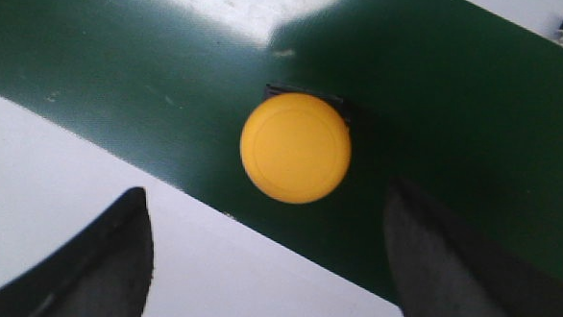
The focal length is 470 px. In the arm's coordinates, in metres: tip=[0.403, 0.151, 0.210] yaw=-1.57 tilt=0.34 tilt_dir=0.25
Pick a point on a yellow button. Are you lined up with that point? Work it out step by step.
Yellow button: pixel (295, 139)
Going straight down, the gripper lands at: (282, 190)
Gap right in the picture ≈ 0.004 m
Gap up in the picture ≈ 0.016 m
Picture right, in the arm's axes = (cos(yaw), sin(yaw)) = (cos(-1.57), sin(-1.57)) = (0.001, -1.000)
Picture up, in the arm's axes = (-sin(yaw), cos(yaw)) = (1.000, 0.001)
Move = gap right × picture right + gap up × picture up = 0.004 × (0.001, -1.000) + 0.016 × (1.000, 0.001) = (0.016, -0.004) m
Target = tip + move = (0.403, 0.151) + (0.016, -0.004) = (0.419, 0.147) m
Distance to move = √(0.016² + (-0.004)²) = 0.016 m
Lined up (within 0.02 m)? 0.016 < 0.02, so yes
